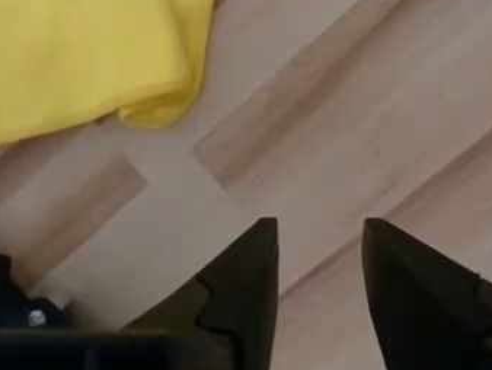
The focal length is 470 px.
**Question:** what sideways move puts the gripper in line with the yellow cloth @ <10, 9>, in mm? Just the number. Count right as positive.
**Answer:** -146

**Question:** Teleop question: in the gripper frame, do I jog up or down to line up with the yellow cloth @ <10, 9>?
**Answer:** up

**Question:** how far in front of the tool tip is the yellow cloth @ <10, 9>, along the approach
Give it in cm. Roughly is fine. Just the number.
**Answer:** 15

